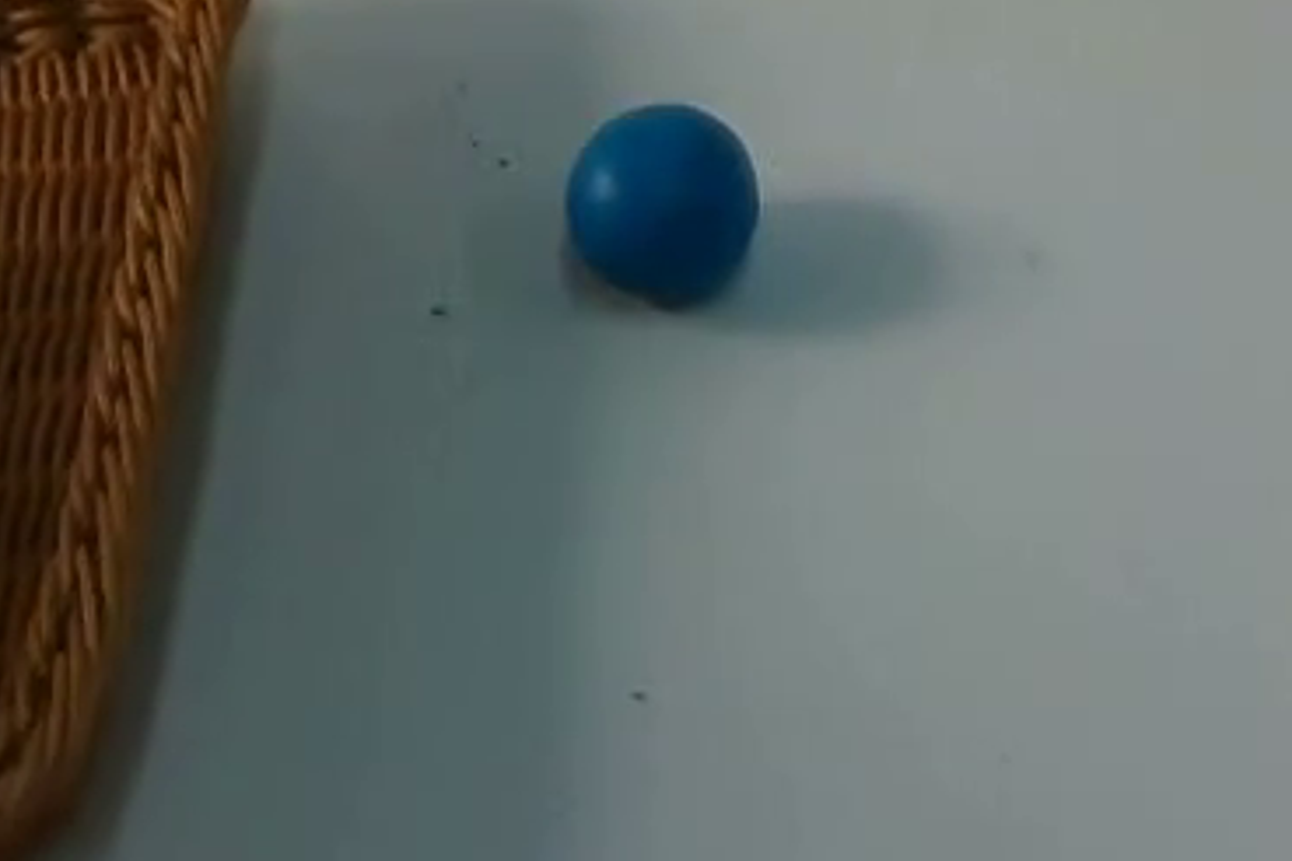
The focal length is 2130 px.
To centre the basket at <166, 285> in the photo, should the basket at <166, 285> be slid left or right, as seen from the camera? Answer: Right
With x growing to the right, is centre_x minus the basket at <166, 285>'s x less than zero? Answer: No
